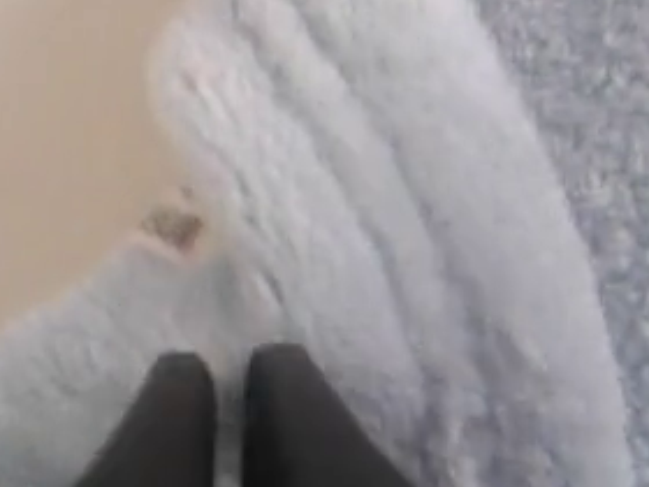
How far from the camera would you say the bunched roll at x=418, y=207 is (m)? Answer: It's 0.172 metres away.
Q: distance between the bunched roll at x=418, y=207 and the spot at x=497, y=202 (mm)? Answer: Somewhere around 12 millimetres.
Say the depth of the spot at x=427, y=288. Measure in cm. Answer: About 16.8 centimetres from the camera.
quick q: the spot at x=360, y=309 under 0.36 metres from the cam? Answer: Yes.
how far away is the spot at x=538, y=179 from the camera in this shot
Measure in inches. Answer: That's 7.0 inches.
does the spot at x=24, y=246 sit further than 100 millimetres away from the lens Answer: Yes.
